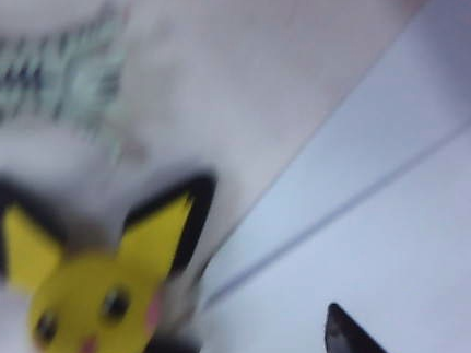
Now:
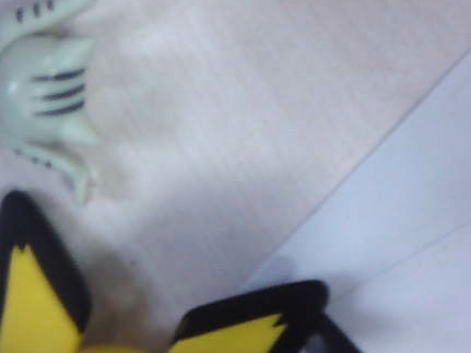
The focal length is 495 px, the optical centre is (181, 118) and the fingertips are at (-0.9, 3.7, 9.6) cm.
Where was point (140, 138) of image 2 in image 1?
[154, 121]
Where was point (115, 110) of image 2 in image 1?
[138, 102]
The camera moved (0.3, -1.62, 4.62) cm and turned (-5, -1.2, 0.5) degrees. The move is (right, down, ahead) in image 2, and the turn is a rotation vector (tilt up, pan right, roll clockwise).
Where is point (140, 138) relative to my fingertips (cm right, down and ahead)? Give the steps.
In image 1: (154, 121)
Lens distortion: small
Without the rotation = (154, 121) rotated by (5, 1.2, -0.5) degrees = (164, 78)
Shift in y = 78 - 138 = -60 px
Pixels from centre = 78 - 118 = -40 px
Depth = (focal length * move down - pixels from centre * move ahead) / shift = (495 * (-1.62) - (-40) * 4.62) / (-60) = (-801.9 - (-184.8)) / (-60) = -617.1 / (-60) = 10.3 cm
Right of the camera = (x - centre x) * depth / focal length = (140 - 181) * 10.3 / 495 = -0.9 cm
Down from the camera = (y - centre y) * depth / focal length = (138 - 118) * 10.3 / 495 = 0.4 cm
From the fingertips = (right, down, depth) - fingertips = (-0.9, 0.4, 10.3) - (-0.9, 3.7, 9.6) = (0.0, -3.3, 0.7) cm
Between the fingers? no
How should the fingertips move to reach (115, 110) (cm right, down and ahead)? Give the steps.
In image 1: (138, 102)
Lens distortion: small
Without the rotation = (138, 102) rotated by (5, 1.2, -0.5) degrees = (148, 59)
Shift in y = 59 - 110 = -51 px
Pixels from centre = 59 - 118 = -59 px
Depth = (focal length * move down - pixels from centre * move ahead) / shift = (495 * (-1.62) - (-59) * 4.62) / (-51) = (-801.9 - (-272.58)) / (-51) = -529.32 / (-51) = 10.4 cm
Right of the camera = (x - centre x) * depth / focal length = (115 - 181) * 10.4 / 495 = -1.4 cm
Down from the camera = (y - centre y) * depth / focal length = (110 - 118) * 10.4 / 495 = -0.2 cm
From the fingertips = (right, down, depth) - fingertips = (-1.4, -0.2, 10.4) - (-0.9, 3.7, 9.6) = (-0.5, -3.9, 0.8) cm
Between the fingers? no
